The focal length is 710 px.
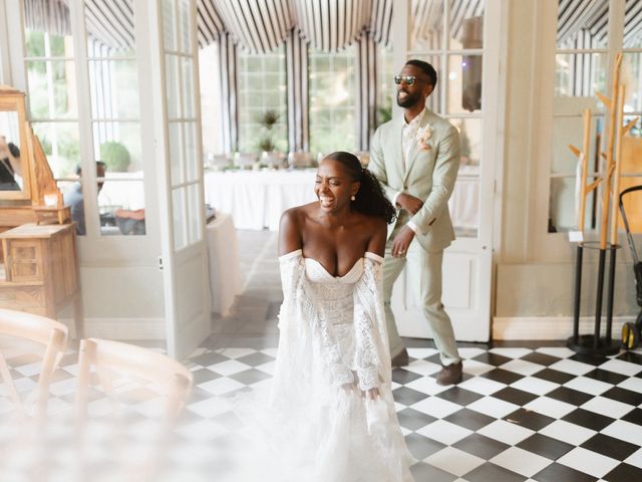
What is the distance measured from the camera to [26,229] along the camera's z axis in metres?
4.49

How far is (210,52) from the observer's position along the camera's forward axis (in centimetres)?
1319

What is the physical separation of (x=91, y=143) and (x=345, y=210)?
2.66m

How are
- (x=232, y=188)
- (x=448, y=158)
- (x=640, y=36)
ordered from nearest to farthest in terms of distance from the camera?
1. (x=448, y=158)
2. (x=640, y=36)
3. (x=232, y=188)

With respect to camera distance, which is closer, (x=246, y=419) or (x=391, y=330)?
(x=246, y=419)

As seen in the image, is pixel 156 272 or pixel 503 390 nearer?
pixel 503 390

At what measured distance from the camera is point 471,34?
4.69m

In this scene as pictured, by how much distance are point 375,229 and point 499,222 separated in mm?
2307

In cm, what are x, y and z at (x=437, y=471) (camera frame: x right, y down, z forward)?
(52, 102, 314)

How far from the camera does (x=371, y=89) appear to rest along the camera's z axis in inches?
512

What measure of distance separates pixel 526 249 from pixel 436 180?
1305 mm

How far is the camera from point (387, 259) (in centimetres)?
417

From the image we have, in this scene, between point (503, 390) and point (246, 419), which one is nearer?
point (246, 419)

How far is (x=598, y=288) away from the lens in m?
4.64

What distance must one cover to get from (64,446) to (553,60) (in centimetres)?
395

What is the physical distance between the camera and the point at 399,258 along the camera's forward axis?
4156mm

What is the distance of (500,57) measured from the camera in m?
4.66

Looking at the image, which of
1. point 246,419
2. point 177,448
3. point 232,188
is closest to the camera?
point 177,448

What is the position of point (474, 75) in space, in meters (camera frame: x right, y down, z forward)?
(1.01, -1.08, 4.65)

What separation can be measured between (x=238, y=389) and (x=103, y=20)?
260cm

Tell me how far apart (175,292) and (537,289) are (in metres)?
2.49

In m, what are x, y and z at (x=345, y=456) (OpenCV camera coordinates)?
(0.09, 0.80, 2.64)

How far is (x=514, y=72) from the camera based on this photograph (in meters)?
4.73
